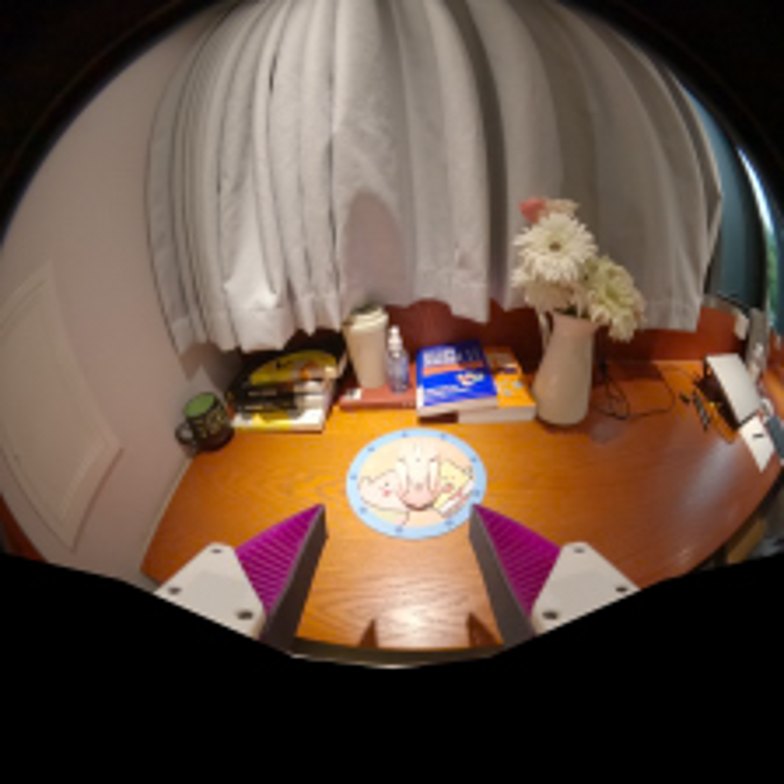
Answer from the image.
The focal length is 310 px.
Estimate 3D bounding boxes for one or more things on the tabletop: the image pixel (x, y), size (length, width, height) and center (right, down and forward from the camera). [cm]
round blue placemat: [418, 481]; [20.7, 20.2, 3.3]; [3.5, 12.4, 46.0] cm

